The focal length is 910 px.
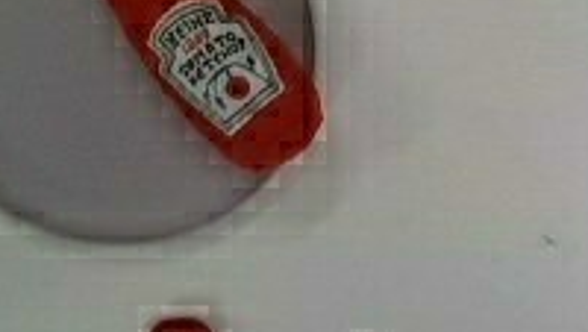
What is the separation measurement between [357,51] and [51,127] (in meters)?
0.171

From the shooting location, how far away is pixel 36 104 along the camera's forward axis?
51.7cm

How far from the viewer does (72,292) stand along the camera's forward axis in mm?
525

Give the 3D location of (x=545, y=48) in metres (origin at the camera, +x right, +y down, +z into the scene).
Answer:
(0.144, -0.068, 0.513)

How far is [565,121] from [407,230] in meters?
0.110

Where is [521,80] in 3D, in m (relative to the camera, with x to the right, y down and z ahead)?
(0.130, -0.049, 0.512)

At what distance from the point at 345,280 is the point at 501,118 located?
128 mm

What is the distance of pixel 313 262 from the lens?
1.680ft

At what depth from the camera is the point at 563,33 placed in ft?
1.683

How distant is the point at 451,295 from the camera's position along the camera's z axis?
1.644 ft

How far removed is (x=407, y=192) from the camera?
51.1 cm

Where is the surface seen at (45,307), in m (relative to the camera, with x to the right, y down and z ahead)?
(-0.136, 0.079, 0.526)

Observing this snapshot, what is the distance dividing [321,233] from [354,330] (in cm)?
5.8

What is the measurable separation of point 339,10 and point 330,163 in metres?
0.087

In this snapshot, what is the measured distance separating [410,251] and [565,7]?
0.167 meters

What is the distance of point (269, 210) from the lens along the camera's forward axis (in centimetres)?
51.7

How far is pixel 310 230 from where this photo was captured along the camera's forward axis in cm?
51.4

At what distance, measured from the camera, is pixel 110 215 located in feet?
1.666
